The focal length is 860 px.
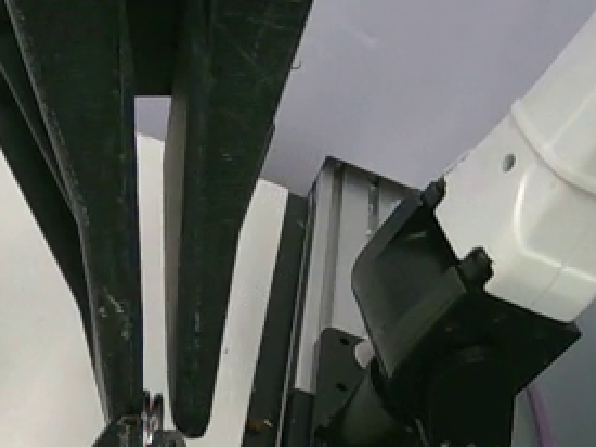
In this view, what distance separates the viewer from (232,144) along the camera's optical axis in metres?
0.136

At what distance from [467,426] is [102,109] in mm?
264

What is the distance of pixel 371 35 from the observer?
0.635 metres

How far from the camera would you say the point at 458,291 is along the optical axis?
1.085 ft

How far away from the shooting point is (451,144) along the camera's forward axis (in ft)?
2.215

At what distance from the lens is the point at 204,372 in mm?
144

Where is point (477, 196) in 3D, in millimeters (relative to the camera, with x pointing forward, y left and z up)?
(342, -67, 9)

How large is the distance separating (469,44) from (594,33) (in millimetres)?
319

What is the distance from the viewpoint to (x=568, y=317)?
34.0 cm

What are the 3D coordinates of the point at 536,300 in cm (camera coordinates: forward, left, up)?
(33.1, -8.8, -3.0)

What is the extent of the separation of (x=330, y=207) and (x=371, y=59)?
10.8 cm

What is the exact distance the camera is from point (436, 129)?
670 millimetres

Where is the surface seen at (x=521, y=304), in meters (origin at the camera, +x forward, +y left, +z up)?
(0.332, -0.082, -0.031)

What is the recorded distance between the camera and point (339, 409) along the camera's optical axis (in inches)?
17.95

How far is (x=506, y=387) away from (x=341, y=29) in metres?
0.355

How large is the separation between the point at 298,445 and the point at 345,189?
281 mm

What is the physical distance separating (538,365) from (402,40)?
0.340 metres

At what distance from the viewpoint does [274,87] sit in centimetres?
13.6
